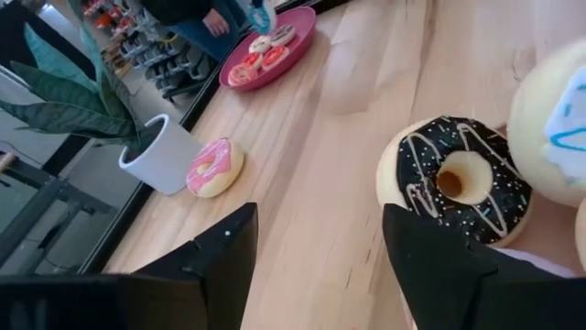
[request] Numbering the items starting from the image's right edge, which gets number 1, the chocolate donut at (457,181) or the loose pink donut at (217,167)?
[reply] the chocolate donut
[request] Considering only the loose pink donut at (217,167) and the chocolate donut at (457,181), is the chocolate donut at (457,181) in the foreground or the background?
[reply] the foreground
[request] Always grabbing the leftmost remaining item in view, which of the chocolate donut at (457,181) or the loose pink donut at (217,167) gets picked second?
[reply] the chocolate donut
